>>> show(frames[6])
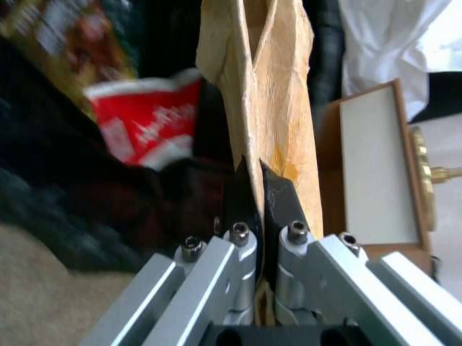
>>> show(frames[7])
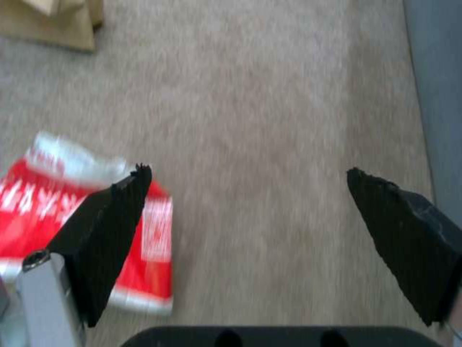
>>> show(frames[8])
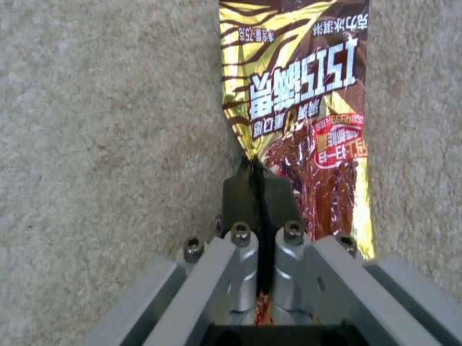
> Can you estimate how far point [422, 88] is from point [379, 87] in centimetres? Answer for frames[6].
23.8
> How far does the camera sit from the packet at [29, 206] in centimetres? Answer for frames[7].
19.6
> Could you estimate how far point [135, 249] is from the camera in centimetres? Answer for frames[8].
12.6
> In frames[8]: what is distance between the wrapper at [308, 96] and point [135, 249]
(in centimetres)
11.4
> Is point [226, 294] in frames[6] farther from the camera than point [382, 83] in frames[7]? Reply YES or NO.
NO.
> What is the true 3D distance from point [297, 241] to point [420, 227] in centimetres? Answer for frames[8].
11.8
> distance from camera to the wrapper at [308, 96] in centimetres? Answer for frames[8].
13.3
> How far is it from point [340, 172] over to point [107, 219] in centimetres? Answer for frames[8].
13.0
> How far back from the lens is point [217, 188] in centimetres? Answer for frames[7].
26.0
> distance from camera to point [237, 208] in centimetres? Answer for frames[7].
25.5
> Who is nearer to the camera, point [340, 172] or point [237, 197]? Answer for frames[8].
point [237, 197]
